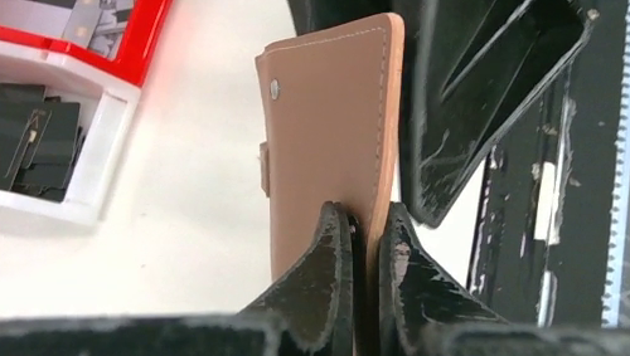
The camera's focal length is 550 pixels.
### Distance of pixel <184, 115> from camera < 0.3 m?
no

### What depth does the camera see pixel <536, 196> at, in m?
That's 0.465 m.

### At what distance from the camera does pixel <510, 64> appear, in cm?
Pixel <510, 64> sits about 15.9 cm away.

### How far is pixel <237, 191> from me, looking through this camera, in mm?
Somewhere near 484 mm.

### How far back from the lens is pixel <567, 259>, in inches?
17.7 in.

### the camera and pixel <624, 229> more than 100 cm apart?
no

